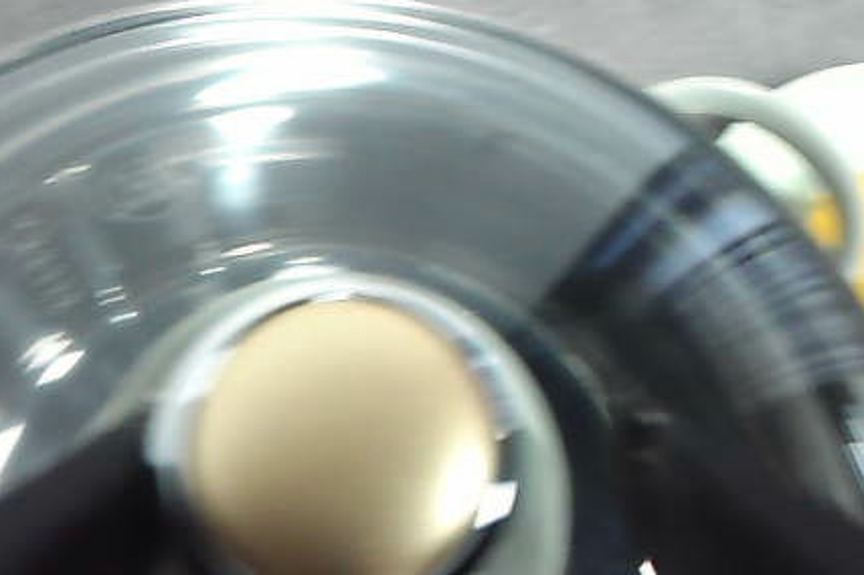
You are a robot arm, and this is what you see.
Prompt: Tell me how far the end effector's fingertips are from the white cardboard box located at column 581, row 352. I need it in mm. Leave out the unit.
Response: White cardboard box not found

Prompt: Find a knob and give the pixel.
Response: column 342, row 448

